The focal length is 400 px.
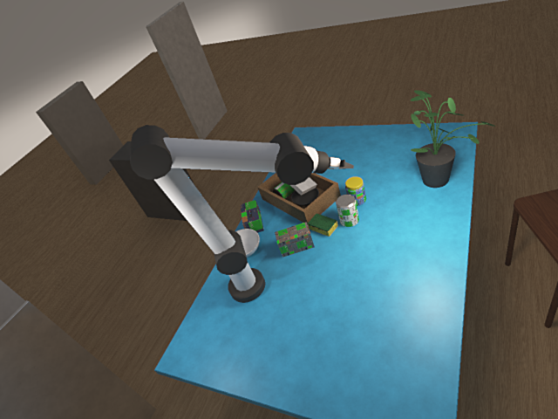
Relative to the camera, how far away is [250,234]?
161.8 cm

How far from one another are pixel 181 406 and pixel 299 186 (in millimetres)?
1330

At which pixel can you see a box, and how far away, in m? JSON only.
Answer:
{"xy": [251, 216], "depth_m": 1.634}

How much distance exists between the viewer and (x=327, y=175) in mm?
1809

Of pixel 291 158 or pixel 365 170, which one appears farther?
pixel 365 170

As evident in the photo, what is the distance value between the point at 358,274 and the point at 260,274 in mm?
349

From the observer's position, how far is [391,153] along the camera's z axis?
1.799 m

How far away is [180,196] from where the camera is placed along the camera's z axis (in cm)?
110.2

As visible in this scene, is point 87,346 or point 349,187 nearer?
point 349,187

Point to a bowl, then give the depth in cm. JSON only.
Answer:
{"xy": [305, 197], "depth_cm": 171.9}

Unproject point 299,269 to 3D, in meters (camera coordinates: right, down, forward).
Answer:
(0.075, 0.218, 1.453)

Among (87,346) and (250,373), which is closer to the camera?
(250,373)

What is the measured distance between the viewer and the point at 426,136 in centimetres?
181.7

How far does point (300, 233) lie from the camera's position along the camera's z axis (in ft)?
4.829

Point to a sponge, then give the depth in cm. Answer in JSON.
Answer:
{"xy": [323, 224], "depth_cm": 153.8}

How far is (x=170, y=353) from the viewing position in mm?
1340

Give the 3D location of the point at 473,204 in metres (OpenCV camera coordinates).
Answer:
(1.234, -0.030, 2.520)

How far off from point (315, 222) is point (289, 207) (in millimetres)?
140

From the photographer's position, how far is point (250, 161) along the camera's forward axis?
1038 mm

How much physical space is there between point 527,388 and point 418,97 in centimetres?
132.9
